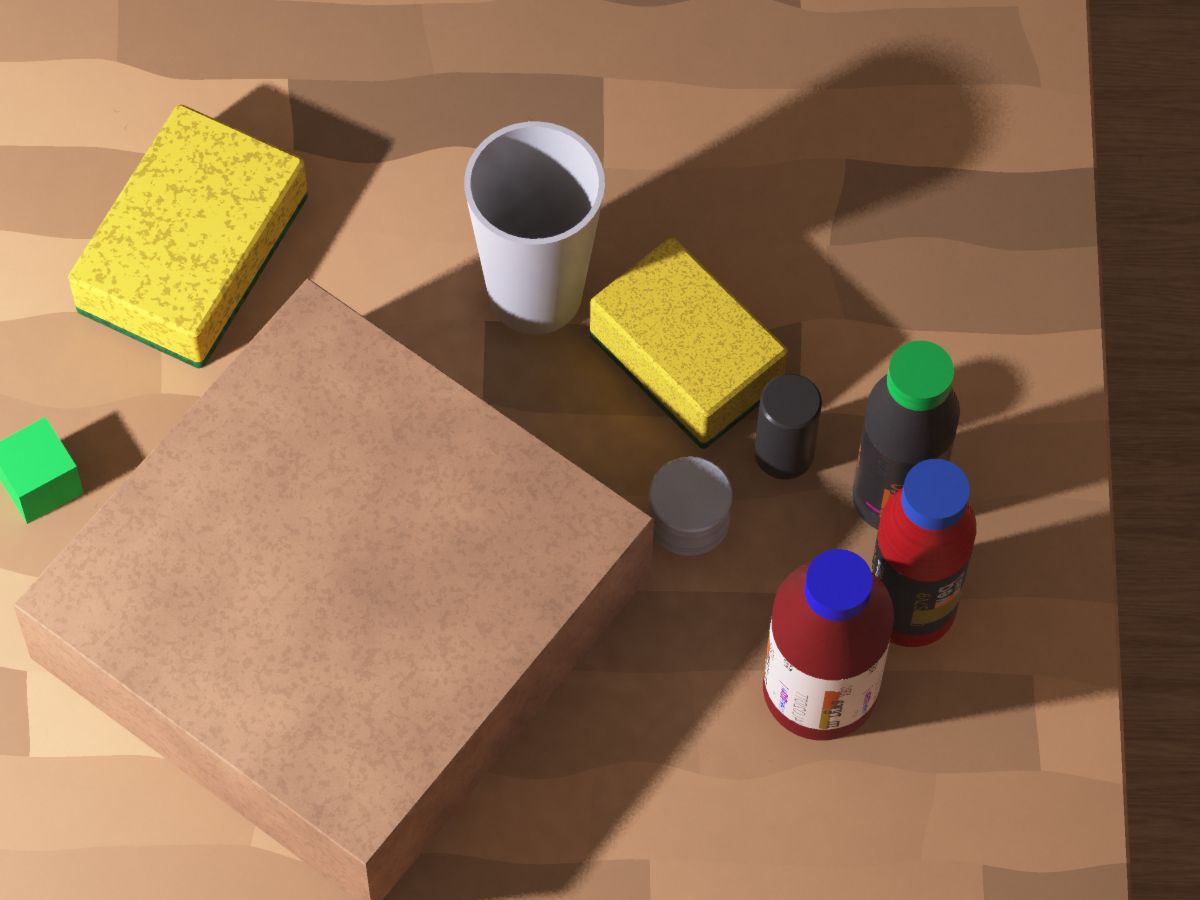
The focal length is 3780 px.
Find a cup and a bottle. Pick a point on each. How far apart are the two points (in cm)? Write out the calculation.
Cup: at (534, 203), depth ~ 188.2 cm
Bottle: at (905, 424), depth ~ 176.2 cm
Difference in the image plane ~ 20.7 cm
Depth difference = 188.2 - 176.2 = 12.0 cm
Distance = sqrt(difference in the image plane**2 + depth difference**2) = sqrt(20.7**2 + 12.0**2) = 23.9 cm
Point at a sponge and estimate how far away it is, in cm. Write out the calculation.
Pixel: (686, 342)
Edge pixels: (621, 275), (754, 408)
Size in pixels = sqrt((754 - 621)**2 + (408 - 275)**2) = 188 px
True size ~ 9.3 cm
Distance = focal length * true size / size in pixels = 3780 * 9.3 / 188 = 187.0 cm
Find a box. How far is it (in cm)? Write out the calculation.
Pixel: (337, 591)
Edge pixels: (183, 770), (486, 402)
Size in pixels = sqrt((486 - 183)**2 + (770 - 402)**2) = 477 px
True size ~ 22.6 cm
Distance = focal length * true size / size in pixels = 3780 * 22.6 / 477 = 179.1 cm
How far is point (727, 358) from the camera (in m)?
1.857
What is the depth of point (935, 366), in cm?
174.6
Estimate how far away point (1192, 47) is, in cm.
288.9
